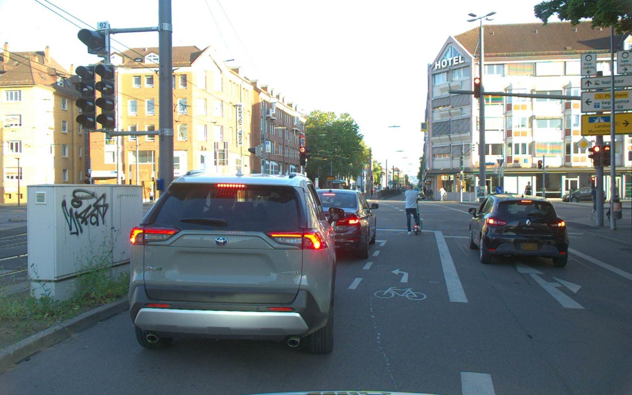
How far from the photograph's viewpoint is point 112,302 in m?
6.53

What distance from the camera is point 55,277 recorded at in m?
6.20

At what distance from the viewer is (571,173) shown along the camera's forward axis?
6842 centimetres

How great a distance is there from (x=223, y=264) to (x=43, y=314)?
3045 millimetres

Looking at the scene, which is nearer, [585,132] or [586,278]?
[586,278]

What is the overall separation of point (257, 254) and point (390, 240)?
38.3 ft

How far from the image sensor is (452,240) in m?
16.0

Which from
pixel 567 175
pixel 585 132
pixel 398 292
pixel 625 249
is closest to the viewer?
pixel 398 292

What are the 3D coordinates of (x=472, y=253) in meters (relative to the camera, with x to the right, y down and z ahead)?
(3.70, 1.38, 13.04)

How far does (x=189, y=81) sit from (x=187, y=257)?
68.7m

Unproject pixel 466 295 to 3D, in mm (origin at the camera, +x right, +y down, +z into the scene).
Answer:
(2176, 1445, 7950)

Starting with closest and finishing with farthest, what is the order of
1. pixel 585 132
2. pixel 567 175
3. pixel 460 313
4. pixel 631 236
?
pixel 460 313
pixel 631 236
pixel 585 132
pixel 567 175

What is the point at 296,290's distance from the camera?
13.9 ft

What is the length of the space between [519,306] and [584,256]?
6661 millimetres

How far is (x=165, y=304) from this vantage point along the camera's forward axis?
4.19m

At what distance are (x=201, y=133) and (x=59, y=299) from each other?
74.5m

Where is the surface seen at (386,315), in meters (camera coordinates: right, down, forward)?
(0.82, 1.44, 6.61)

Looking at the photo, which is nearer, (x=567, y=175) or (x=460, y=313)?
(x=460, y=313)

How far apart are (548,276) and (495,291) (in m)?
2.08

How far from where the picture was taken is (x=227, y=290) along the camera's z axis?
14.0ft

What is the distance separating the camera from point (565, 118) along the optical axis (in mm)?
63506

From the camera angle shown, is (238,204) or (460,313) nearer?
(238,204)

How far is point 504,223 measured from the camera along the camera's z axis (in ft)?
35.7
